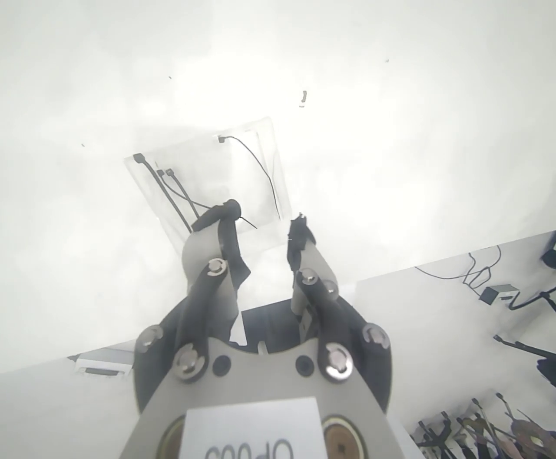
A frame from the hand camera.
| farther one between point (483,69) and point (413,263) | point (413,263) |
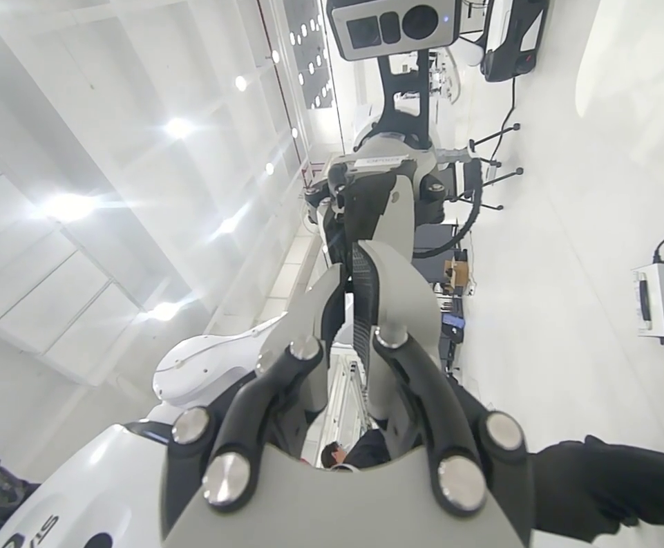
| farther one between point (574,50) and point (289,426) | point (574,50) |
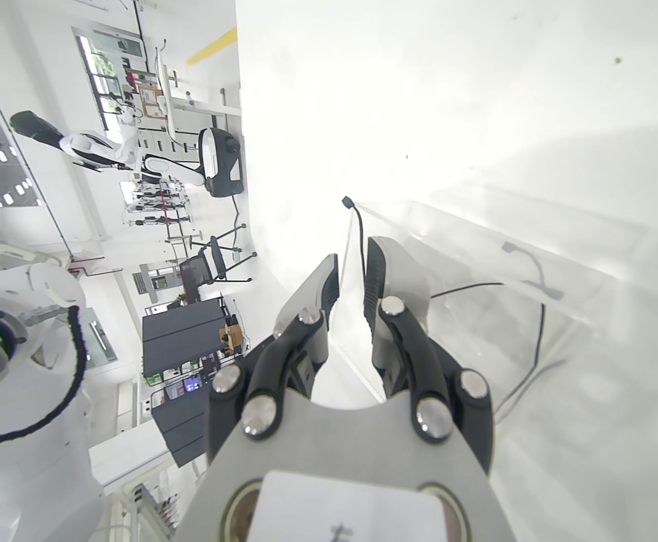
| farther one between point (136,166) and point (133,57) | point (133,57) |
